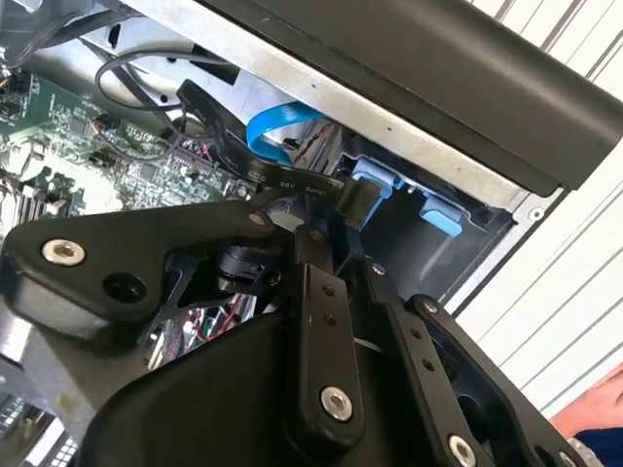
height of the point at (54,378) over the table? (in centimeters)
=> 25.0cm
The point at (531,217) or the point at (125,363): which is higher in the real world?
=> The point at (125,363)
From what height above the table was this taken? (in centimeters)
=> 29.2cm
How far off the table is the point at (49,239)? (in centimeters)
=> 23.3cm
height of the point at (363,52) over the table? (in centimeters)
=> 16.4cm
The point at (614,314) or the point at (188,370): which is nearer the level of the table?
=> The point at (614,314)
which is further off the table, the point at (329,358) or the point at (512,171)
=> The point at (329,358)
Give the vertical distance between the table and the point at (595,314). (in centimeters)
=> 0.0cm
